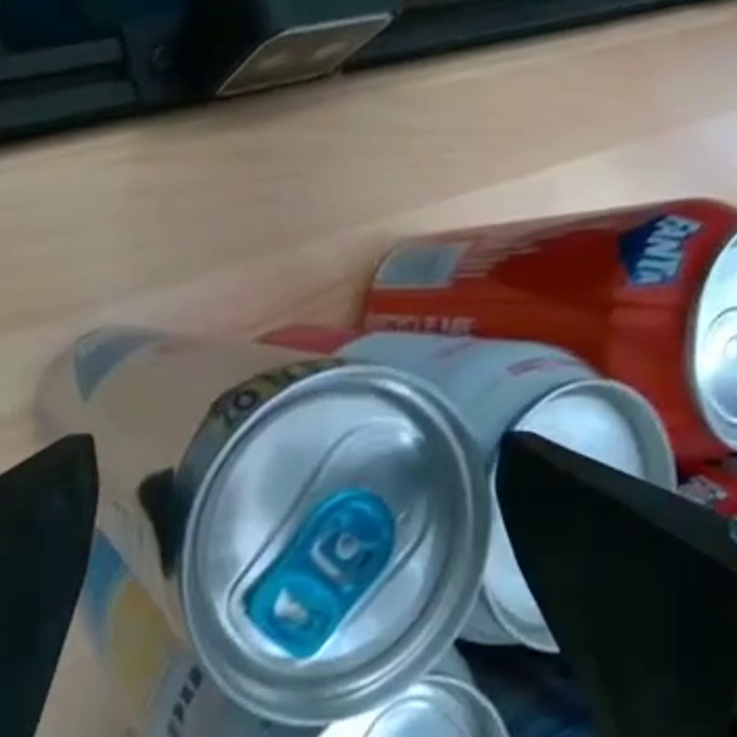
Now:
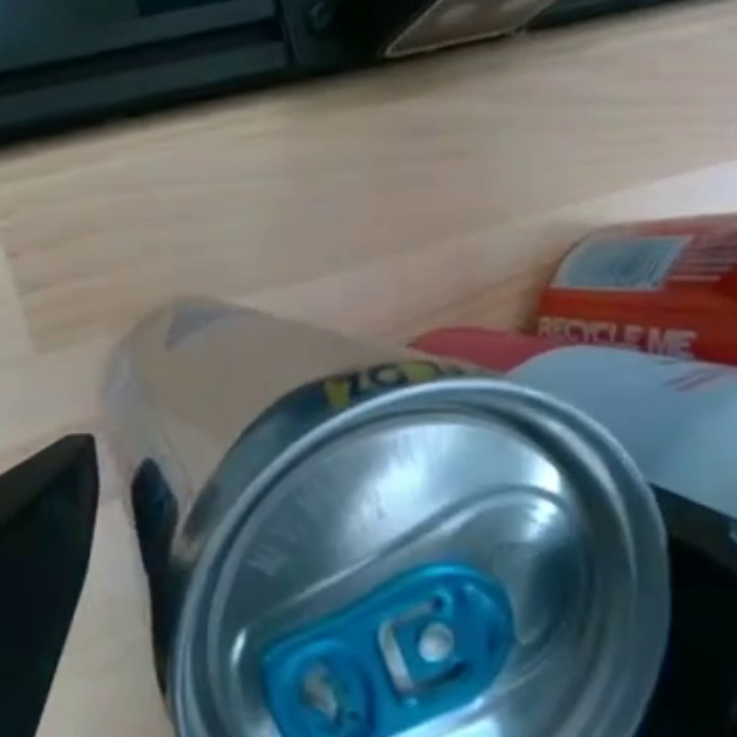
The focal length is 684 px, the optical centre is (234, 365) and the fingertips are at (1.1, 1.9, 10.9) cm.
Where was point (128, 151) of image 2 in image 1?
out of view
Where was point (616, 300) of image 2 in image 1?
[419, 295]
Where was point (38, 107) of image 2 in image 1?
out of view
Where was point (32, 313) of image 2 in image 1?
out of view
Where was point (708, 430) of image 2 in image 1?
[456, 383]
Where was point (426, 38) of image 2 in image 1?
[254, 79]
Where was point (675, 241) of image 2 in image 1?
[459, 247]
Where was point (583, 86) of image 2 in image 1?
[392, 119]
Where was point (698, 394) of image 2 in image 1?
[453, 359]
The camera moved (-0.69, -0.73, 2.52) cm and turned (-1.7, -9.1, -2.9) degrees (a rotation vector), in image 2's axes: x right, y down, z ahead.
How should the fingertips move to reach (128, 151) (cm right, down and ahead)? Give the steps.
In image 1: out of view, so can't triangulate
Depth by eye ≈ 18.3 cm
Right of the camera = (x - centre x) × depth / focal length = (128 - 234) × 18.3 / 684 = -2.8 cm
Down from the camera = (y - centre y) × depth / focal length = (151 - 365) × 18.3 / 684 = -5.7 cm
Offset = (right, down, depth) - fingertips = (-2.8, -5.7, 18.3) - (1.1, 1.9, 10.9) = (-3.9, -7.6, 7.4) cm
Between the fingers? no
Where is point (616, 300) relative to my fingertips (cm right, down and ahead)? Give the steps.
In image 1: (419, 295)
Lens distortion: small
With the camera's turn undone = (419, 295) rotated by (1.7, 9.1, 2.9) degrees = (547, 283)
Disparity in x = 547 - 616 = -69 px
Pixels from centre = 547 - 234 = 313 px
Depth = (focal length × move right - pixels from centre × move ahead) / disparity = (684 × (-0.69) - 313 × 2.52) / (-69) = (-471.96 - 788.76) / (-69) = -1260.72 / (-69) = 18.3 cm
Right of the camera = (x - centre x) × depth / focal length = (616 - 234) × 18.3 / 684 = 10.2 cm
Down from the camera = (y - centre y) × depth / focal length = (300 - 365) × 18.3 / 684 = -1.7 cm
Offset = (right, down, depth) - fingertips = (10.2, -1.7, 18.3) - (1.1, 1.9, 10.9) = (9.1, -3.6, 7.4) cm
Between the fingers? no
